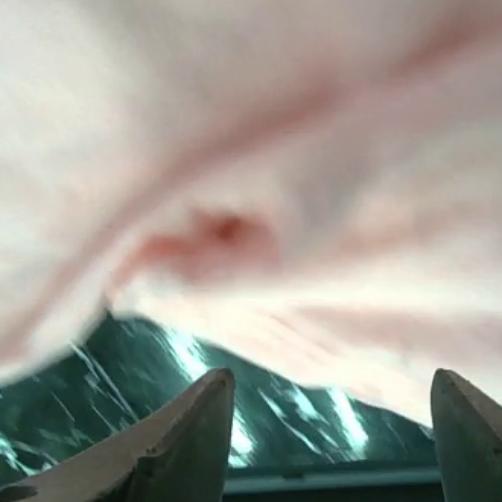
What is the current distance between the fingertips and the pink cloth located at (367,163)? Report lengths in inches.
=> The pink cloth is 2.4 in away.
